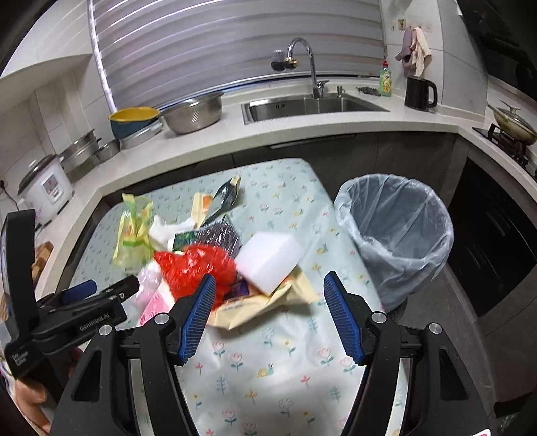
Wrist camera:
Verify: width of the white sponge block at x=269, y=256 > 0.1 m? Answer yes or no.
no
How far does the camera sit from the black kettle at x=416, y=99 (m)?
~0.650 m
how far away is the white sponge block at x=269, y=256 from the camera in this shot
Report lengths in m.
~0.225 m
